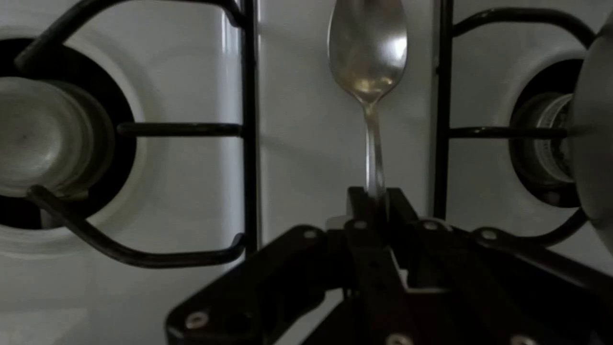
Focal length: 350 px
Query: In this picture, how far from the camera is pixel column 18, row 53? Roughly is fine.
Result: 18 cm.
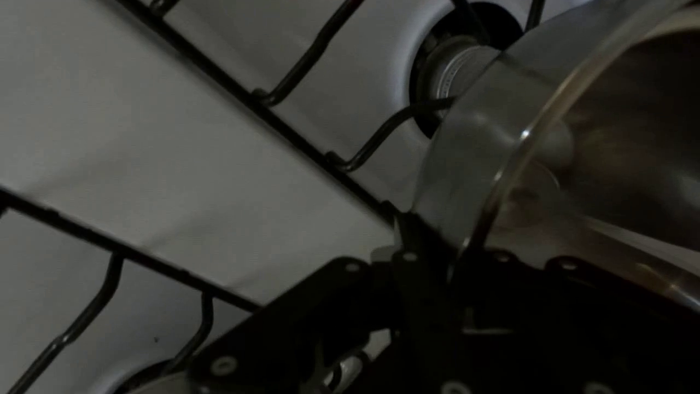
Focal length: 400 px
Query: In this picture, how far from the camera is pixel column 481, row 113? Roughly is fine.
Result: 13 cm.
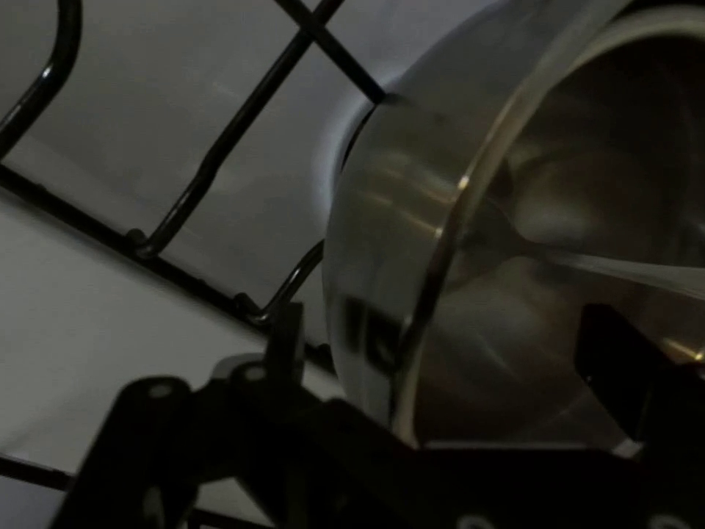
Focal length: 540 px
Query: In this picture, how far from the camera is pixel column 576, row 378? Roughly is fine.
Result: 24 cm.
